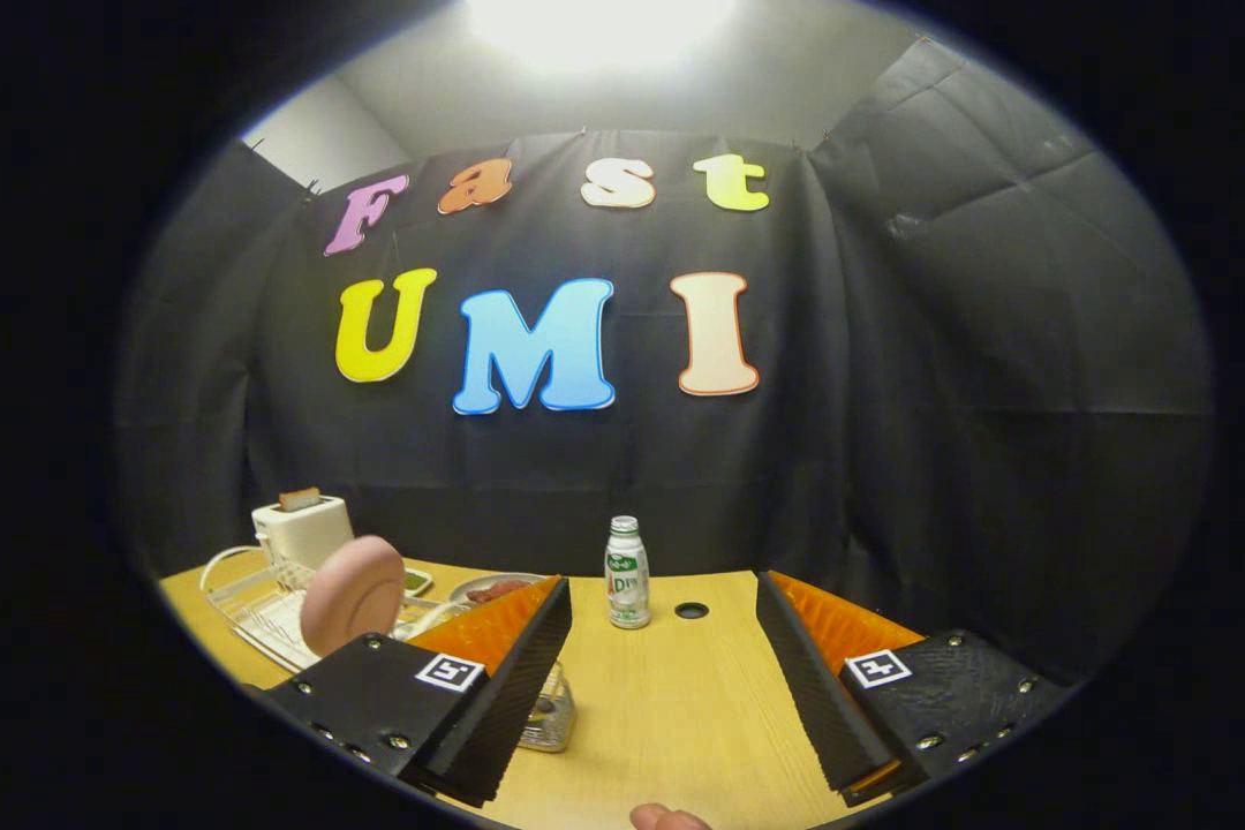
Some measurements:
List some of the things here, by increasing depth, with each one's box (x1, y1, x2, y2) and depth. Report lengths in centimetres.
white green bottle: [605, 515, 650, 629], 46.4 cm
colorful foam letter: [335, 269, 436, 383], 65.7 cm
colorful foam letter: [453, 278, 616, 415], 69.7 cm
colorful foam letter: [437, 158, 512, 214], 69.7 cm
colorful foam letter: [670, 272, 760, 395], 71.3 cm
colorful foam letter: [580, 158, 655, 209], 72.3 cm
colorful foam letter: [693, 153, 769, 211], 74.2 cm

